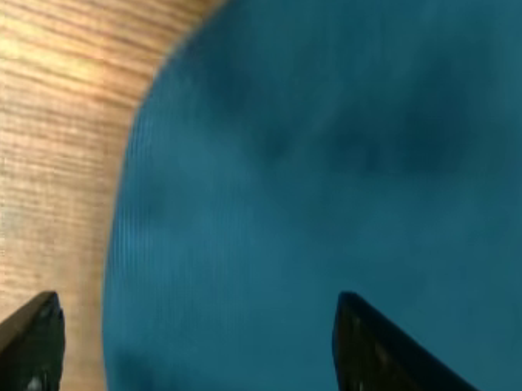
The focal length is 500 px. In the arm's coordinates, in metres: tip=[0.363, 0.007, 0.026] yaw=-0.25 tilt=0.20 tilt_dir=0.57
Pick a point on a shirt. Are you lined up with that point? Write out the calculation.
Shirt: pixel (434, 93)
Where the gripper would land: (178, 221)
Offset right in the image ≈ 0.068 m
Offset up in the image ≈ 0.034 m
Image right, in the arm's axes = (cos(yaw), sin(yaw)) = (cos(-0.25), sin(-0.25)) = (0.969, -0.247)
Image up, in the arm's axes = (-sin(yaw), cos(yaw)) = (0.247, 0.969)
Move = offset right × image right + offset up × image up = 0.068 × (0.969, -0.247) + 0.034 × (0.247, 0.969) = (0.074, 0.016) m
Goal = tip + move = (0.363, 0.007) + (0.074, 0.016) = (0.437, 0.023) m
Distance to move = √(0.074² + 0.016²) = 0.076 m
Lined up (within 0.02 m)? 0.076 ≥ 0.02, so no
